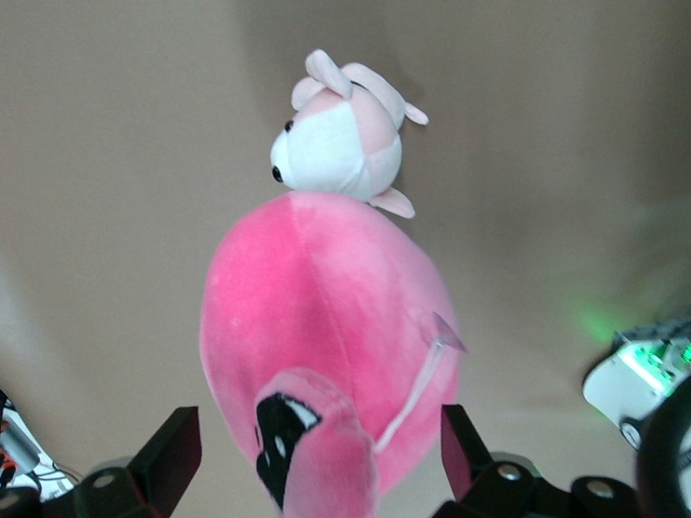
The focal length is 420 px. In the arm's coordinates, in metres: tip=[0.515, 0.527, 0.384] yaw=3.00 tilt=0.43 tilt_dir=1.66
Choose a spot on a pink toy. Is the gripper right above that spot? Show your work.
Pink toy: at (329, 360)
Going straight down, the gripper lands at: (320, 412)
Error right in the image ~ 0.005 m
Error up in the image ~ 0.008 m
Image right, in the arm's axes = (cos(yaw), sin(yaw)) = (cos(3.00), sin(3.00)) = (-0.990, 0.141)
Image up, in the arm's axes = (-sin(yaw), cos(yaw)) = (-0.141, -0.990)
Move = error right * image right + error up * image up = 0.005 * (-0.990, 0.141) + 0.008 * (-0.141, -0.990) = (-0.006, -0.007) m
New position = tip + move = (0.515, 0.527) + (-0.006, -0.007) = (0.509, 0.520) m
Length of the move = sqrt((-0.006)**2 + (-0.007)**2) = 0.009 m
Lined up (within 0.02 m)? 0.009 < 0.02, so yes
